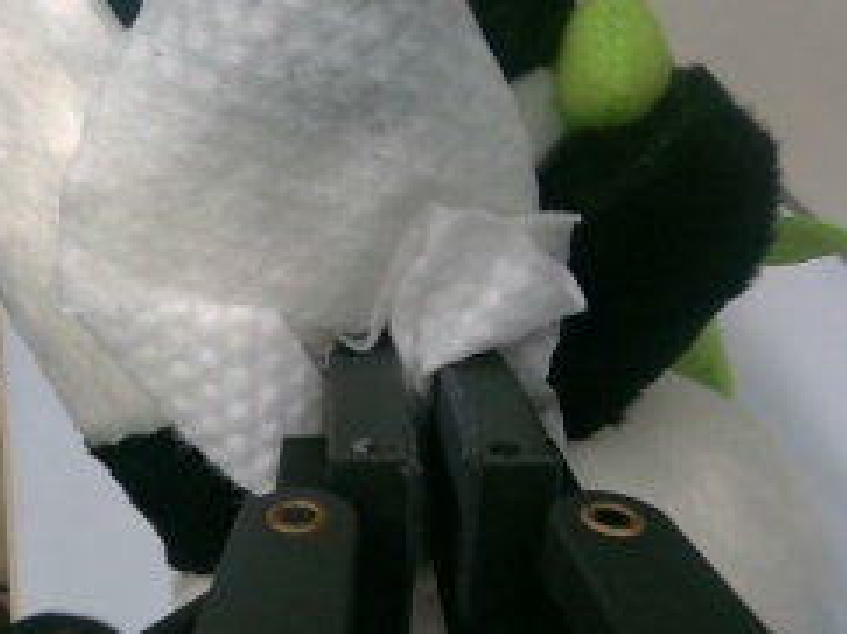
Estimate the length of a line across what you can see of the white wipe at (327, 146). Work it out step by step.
True size ≈ 6.3 cm
Endpoints: (65, 297), (487, 55)
Size in pixels = √((487 - 65)² + (297 - 55)²) = 486 px
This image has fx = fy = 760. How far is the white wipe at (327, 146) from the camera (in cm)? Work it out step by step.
Distance from the camera = focal length × true size / size in pixels = 760 × 6.3 / 486 = 9.9 cm
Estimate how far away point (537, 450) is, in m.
0.076
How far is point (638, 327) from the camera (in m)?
0.120
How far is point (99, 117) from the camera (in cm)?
9.4
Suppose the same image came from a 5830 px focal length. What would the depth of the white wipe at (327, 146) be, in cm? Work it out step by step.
Distance from the camera = focal length × true size / size in pixels = 5830 × 6.3 / 486 = 75.6 cm
